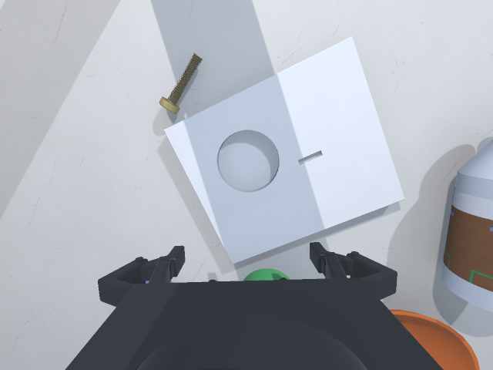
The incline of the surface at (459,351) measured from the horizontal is 52°.
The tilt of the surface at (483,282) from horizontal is 54°.
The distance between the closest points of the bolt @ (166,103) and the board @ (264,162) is 0.3 inches.
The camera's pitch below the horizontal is 76°.
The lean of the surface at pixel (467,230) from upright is 9°.
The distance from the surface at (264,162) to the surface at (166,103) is 3.4 inches.
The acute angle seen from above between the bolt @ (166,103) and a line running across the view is 55°.
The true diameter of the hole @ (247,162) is 1.9 inches.
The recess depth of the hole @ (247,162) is 0.3 inches.
